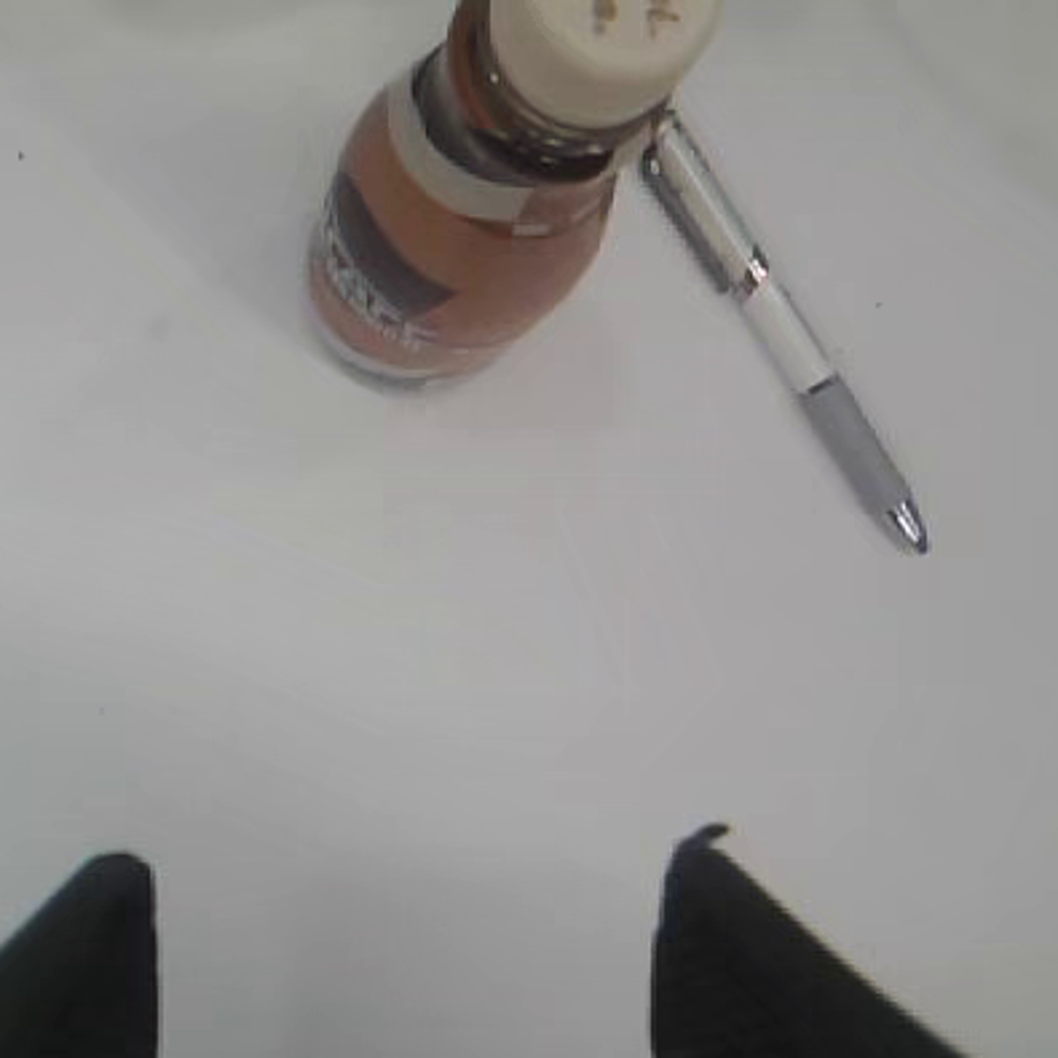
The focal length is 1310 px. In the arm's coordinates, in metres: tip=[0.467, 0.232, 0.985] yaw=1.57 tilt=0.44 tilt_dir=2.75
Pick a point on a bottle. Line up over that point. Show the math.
Bottle: at (464, 220)
Spot straight below the gripper: (248, 749)
Error right in the image ≈ 0.031 m
Error up in the image ≈ 0.106 m
Image right, in the arm's axes = (cos(yaw), sin(yaw)) = (cos(1.57), sin(1.57)) = (0.001, 1.000)
Image up, in the arm's axes = (-sin(yaw), cos(yaw)) = (-1.000, 0.001)
Move = error right × image right + error up × image up = 0.031 × (0.001, 1.000) + 0.106 × (-1.000, 0.001) = (-0.106, 0.031) m
New position = tip + move = (0.467, 0.232) + (-0.106, 0.031) = (0.361, 0.263) m
Distance to move = √((-0.106)² + 0.031²) = 0.110 m
Lined up already (within 0.02 m)? 0.110 ≥ 0.02, so no
